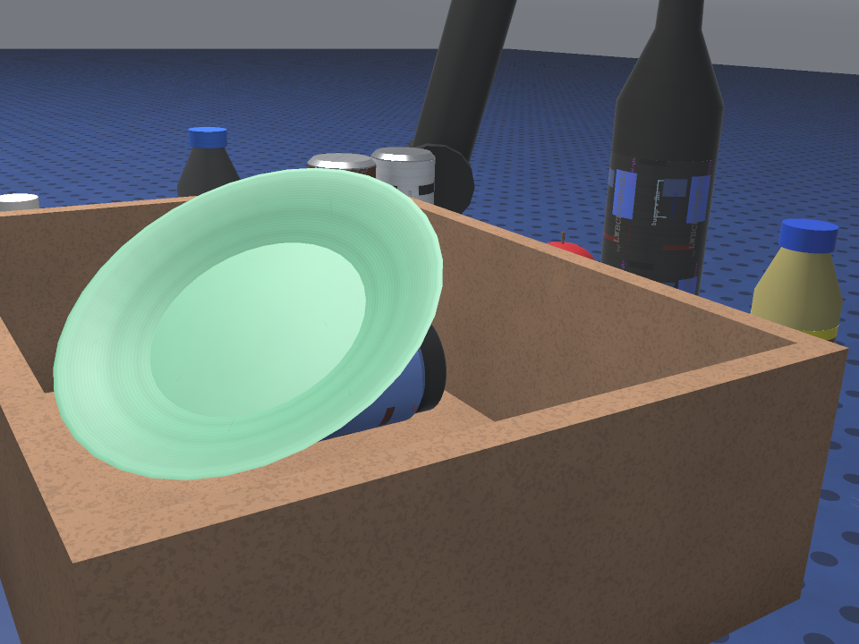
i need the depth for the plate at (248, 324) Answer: Roughly 19.3 inches.
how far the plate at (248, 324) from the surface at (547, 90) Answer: The distance is about 107.5 inches.
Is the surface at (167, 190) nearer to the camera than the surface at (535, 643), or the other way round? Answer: The surface at (535, 643) sits closer.
